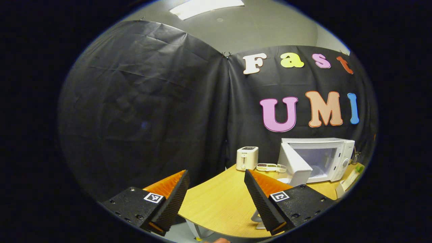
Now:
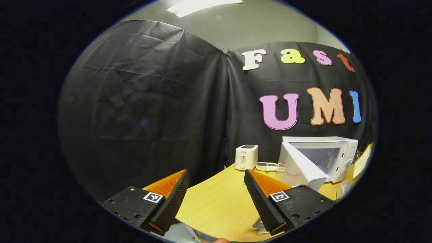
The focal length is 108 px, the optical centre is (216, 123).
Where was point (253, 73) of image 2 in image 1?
[254, 77]
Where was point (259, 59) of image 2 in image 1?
[259, 63]
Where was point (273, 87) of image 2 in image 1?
[273, 91]
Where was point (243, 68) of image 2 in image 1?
[244, 72]
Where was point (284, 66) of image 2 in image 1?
[284, 71]
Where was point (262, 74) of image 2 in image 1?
[262, 78]
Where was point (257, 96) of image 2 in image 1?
[258, 99]
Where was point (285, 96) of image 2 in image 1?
[284, 100]
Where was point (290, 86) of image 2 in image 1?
[290, 90]
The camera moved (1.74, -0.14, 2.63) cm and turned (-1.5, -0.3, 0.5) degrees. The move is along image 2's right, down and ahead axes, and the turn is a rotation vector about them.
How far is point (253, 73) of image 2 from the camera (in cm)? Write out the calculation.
Same point in image 1: (254, 77)
Lens distortion: too large to triangulate
Depth by eye ~ 83.8 cm
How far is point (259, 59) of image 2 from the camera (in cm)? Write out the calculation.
Same point in image 1: (259, 63)
Lens distortion: too large to triangulate
Depth by eye ~ 80.4 cm
